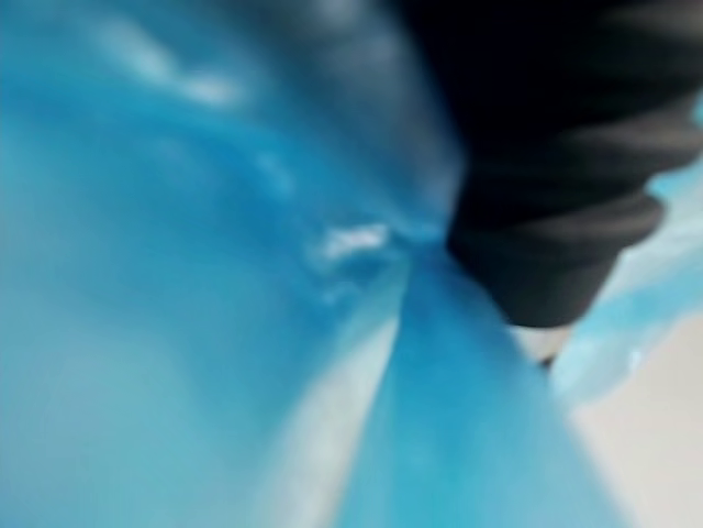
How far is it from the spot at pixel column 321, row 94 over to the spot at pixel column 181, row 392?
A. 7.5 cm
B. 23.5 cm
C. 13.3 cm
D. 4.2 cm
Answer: A. 7.5 cm
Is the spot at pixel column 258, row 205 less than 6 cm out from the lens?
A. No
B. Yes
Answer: A. No
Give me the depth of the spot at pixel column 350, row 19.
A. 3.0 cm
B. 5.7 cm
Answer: B. 5.7 cm
